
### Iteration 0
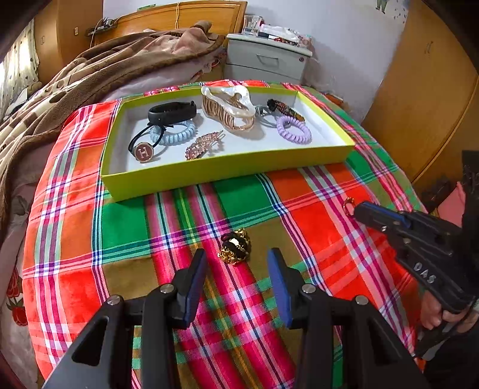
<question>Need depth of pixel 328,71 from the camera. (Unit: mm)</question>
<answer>Somewhere near 843mm.</answer>
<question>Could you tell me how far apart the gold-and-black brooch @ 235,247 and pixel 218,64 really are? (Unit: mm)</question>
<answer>Around 937mm.</answer>
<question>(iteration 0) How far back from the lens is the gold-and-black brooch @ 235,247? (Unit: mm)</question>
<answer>The depth is 126mm.</answer>
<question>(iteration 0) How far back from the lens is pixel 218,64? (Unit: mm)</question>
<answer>The depth is 711mm.</answer>

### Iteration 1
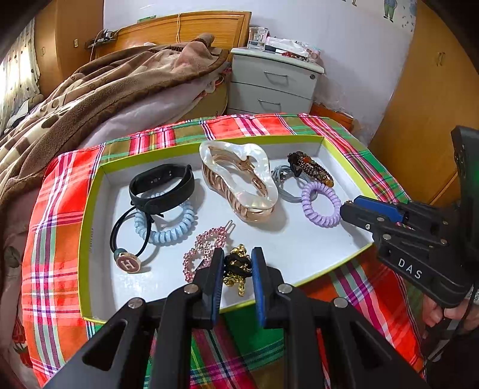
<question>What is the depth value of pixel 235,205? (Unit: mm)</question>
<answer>It's roughly 152mm from the lens.</answer>

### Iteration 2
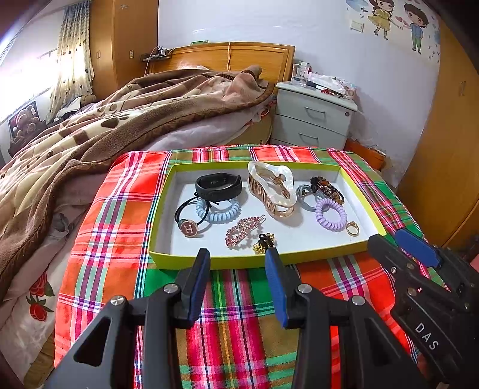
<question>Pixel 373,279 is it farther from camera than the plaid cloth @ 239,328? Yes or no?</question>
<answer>yes</answer>
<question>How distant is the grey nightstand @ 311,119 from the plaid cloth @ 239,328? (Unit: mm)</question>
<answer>About 887mm, straight-line.</answer>
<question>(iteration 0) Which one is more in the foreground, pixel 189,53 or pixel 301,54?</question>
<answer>Pixel 189,53 is in front.</answer>
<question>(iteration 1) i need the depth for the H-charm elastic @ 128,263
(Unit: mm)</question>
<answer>115mm or so.</answer>
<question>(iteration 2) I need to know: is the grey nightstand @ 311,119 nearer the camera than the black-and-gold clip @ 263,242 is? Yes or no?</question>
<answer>no</answer>
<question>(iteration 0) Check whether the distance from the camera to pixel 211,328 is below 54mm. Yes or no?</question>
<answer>no</answer>
